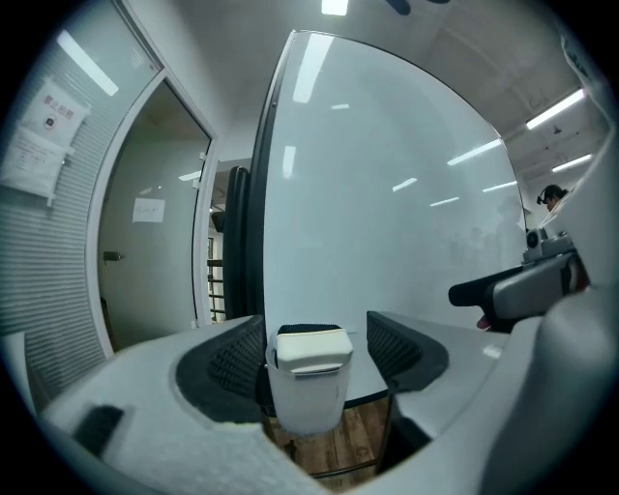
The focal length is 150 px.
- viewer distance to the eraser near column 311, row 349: 0.086m.
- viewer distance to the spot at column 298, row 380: 0.079m.
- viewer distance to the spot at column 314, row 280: 0.150m.
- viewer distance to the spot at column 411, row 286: 0.168m.
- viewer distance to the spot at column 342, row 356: 0.085m.
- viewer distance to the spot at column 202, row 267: 1.217m.
